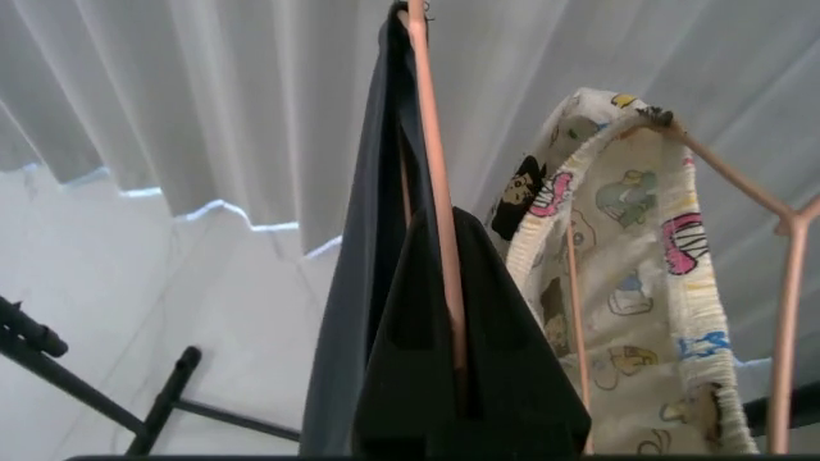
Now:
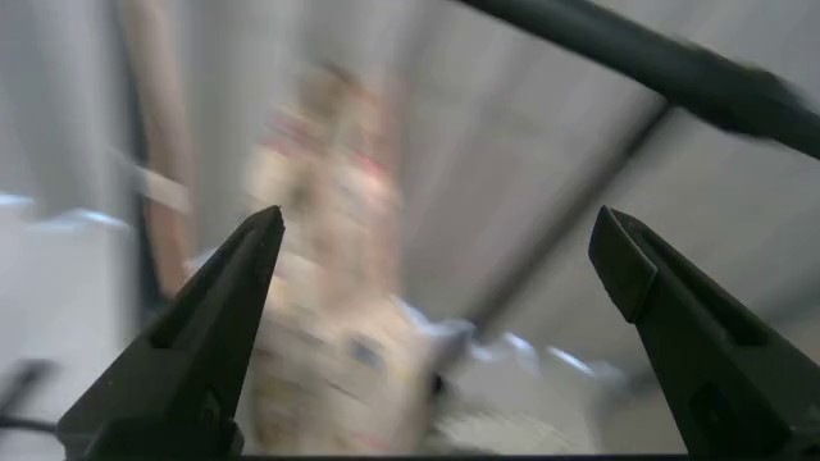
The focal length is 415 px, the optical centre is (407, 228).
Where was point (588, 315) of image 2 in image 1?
[758, 308]
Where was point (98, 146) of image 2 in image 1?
[226, 143]
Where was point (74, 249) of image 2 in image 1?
[212, 240]
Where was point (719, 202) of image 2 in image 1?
out of view
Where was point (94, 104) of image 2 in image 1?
[222, 103]
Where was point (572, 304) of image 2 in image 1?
[738, 295]
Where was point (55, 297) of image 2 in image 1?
[202, 288]
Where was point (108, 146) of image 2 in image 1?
[236, 142]
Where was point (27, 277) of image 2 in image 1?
[178, 268]
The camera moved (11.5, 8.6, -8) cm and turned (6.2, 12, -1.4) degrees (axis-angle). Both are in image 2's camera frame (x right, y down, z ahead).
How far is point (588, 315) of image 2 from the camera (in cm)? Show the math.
In image 1: (758, 308)
Lens distortion: too large to triangulate
Depth ≈ 132.7 cm
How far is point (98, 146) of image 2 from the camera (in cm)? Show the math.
In image 1: (226, 143)
Lens distortion: small
With the camera's turn undone = (226, 143) rotated by (-6.2, -12, 1.4) degrees = (117, 176)
Disparity in y = 176 − 146 = 30 px
Pixels from centre = 176 − 228 = -52 px
Depth = (focal length × move down − pixels from centre × move ahead) ÷ disparity = (415 × 8.6 − (-52) × (-8)) ÷ 30 = (3569 − 416) ÷ 30 = 3153 ÷ 30 = 105.1 cm
